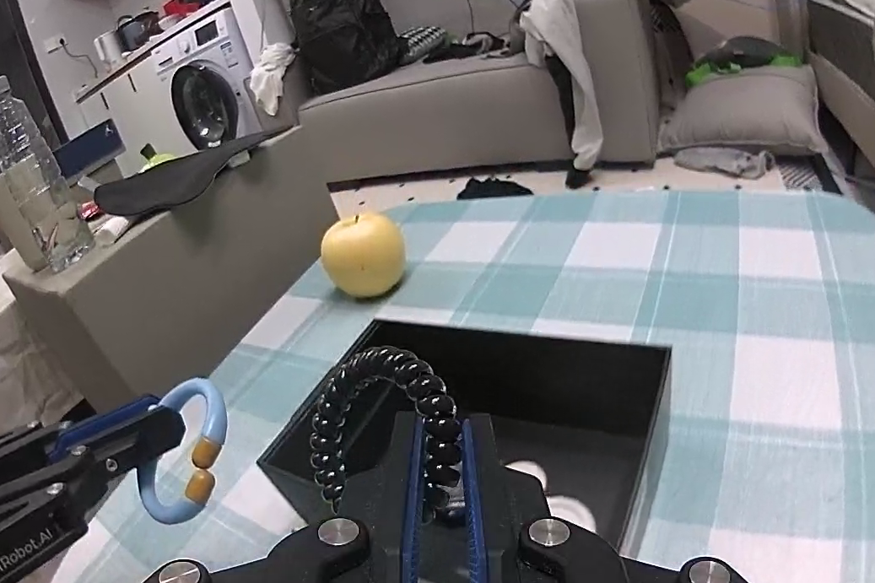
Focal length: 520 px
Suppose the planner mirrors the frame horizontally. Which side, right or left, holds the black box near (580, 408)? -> left
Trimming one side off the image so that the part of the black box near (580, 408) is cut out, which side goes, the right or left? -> right
